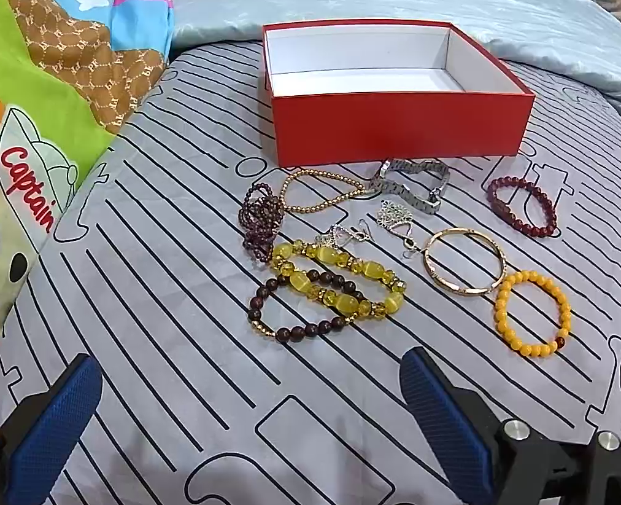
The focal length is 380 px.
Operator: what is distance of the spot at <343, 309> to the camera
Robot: The spot at <343, 309> sits about 8.7 in away.
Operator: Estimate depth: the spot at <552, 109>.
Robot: It's about 14.6 in away.
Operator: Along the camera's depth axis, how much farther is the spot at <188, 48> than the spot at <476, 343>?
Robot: Just about 10.7 in.
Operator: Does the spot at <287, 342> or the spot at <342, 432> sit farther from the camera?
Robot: That would be the spot at <287, 342>.
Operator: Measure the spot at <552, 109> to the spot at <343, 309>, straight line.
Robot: It's about 15.0 in.
